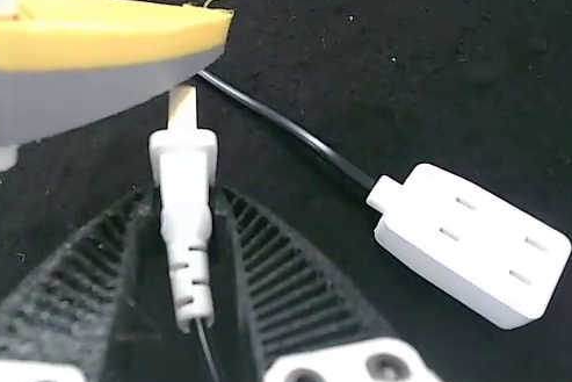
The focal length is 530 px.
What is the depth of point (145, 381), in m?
0.16
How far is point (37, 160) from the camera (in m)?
0.20
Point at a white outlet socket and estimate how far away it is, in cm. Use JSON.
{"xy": [473, 243], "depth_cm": 15.2}
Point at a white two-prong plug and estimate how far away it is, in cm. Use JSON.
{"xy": [182, 178], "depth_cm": 11.6}
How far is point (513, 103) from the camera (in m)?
0.20
